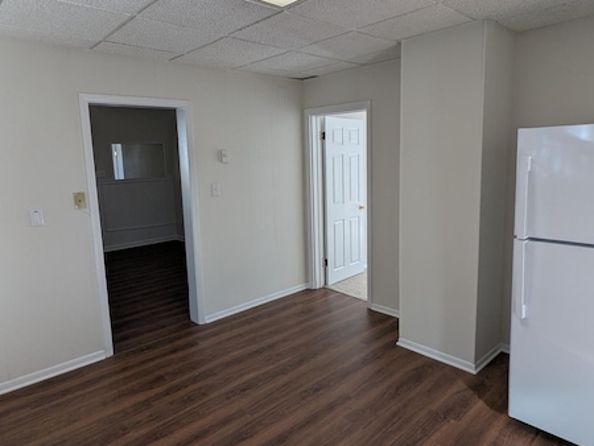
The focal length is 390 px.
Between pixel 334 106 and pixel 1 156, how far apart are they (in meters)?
2.91

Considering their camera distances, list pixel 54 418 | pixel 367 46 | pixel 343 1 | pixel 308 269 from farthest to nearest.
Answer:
1. pixel 308 269
2. pixel 367 46
3. pixel 54 418
4. pixel 343 1

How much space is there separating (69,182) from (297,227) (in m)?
2.42

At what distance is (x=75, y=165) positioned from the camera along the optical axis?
301 cm

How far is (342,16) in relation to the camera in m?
2.39

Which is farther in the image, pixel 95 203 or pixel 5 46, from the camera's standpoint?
pixel 95 203

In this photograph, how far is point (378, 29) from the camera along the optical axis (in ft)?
8.70

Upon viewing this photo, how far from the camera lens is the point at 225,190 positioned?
3.93 m

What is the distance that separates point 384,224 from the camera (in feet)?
12.8

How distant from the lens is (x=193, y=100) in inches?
142

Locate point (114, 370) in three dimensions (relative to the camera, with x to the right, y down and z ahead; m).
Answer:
(-1.43, 1.15, 3.13)

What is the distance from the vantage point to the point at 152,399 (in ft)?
8.97

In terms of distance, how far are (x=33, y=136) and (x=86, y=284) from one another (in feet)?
3.89

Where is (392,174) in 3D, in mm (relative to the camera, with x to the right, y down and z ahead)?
(917, -464, 3742)

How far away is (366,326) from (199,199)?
198 cm

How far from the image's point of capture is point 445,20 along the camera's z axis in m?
2.50

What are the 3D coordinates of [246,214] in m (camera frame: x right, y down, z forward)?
(-0.53, -0.09, 4.13)

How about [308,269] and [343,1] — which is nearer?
[343,1]

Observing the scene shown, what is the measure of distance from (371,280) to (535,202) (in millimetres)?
2194

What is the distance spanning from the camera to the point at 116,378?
3011mm

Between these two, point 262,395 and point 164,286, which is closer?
point 262,395

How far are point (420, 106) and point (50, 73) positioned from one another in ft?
8.92

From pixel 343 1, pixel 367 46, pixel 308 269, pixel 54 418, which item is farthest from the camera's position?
pixel 308 269
